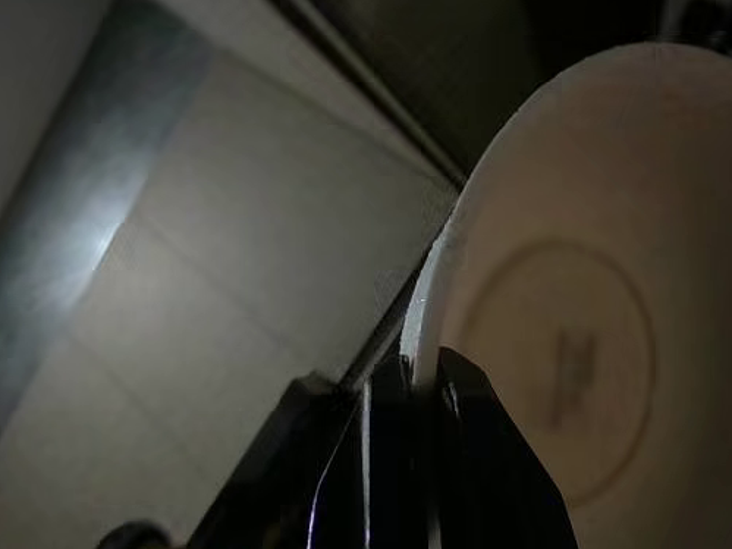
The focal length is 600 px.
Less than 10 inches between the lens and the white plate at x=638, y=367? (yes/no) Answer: Yes
